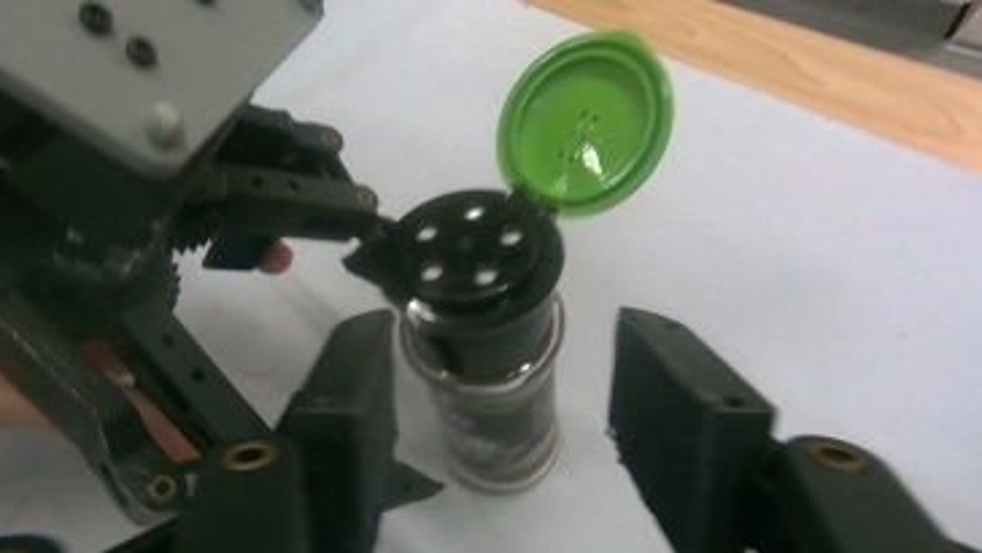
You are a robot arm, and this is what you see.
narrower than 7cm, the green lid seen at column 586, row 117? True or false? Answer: True.
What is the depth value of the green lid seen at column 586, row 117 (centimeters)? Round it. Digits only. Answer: 13
